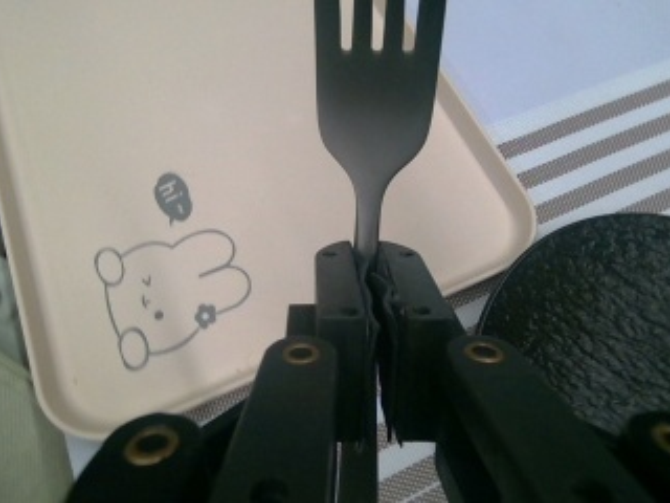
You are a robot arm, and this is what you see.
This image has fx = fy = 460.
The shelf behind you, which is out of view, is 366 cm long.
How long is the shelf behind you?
The shelf behind me is 366 cm long.
Give me the depth of the beige tray near x=195, y=126.
27 cm.
Tell me how far into the scene the black fork near x=377, y=95 sits, measured from the camera.
10 cm.
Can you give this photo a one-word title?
Tableware
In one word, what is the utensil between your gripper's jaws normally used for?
Eating
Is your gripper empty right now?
No, it isn't empty.
